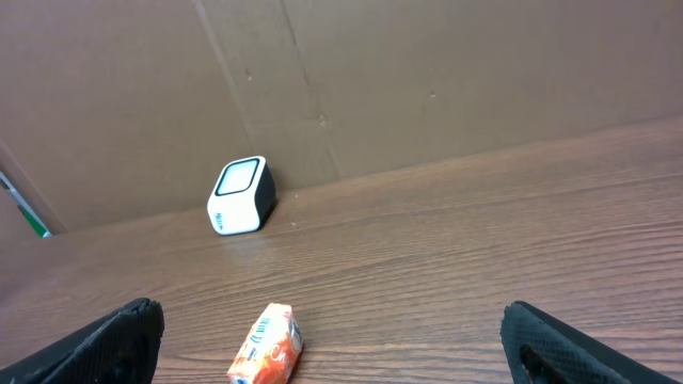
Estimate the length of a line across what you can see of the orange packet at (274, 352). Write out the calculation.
Actual size ≈ 4.7 cm
Endpoints: (246, 337), (294, 363)
Size in pixels = sqrt((294 - 246)^2 + (363 - 337)^2) = 55 px
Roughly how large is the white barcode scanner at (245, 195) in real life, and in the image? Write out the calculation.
Actual size ≈ 11.8 cm
Endpoints: (207, 204), (274, 189)
Size in pixels = sqrt((274 - 207)^2 + (204 - 189)^2) = 69 px
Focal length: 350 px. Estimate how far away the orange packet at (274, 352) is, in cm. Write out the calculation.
Depth = focal length * actual size / size in pixels = 350 * 4.7 / 55 = 29.9 cm
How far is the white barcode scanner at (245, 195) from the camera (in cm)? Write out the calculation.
Depth = focal length * actual size / size in pixels = 350 * 11.8 / 69 = 59.9 cm
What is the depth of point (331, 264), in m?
0.432
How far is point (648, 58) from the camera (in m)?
0.488
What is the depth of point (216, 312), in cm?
41.3
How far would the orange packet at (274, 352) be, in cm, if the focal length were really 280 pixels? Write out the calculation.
Depth = focal length * actual size / size in pixels = 280 * 4.7 / 55 = 23.9 cm
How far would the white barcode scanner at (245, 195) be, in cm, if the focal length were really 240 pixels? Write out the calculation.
Depth = focal length * actual size / size in pixels = 240 * 11.8 / 69 = 41.0 cm
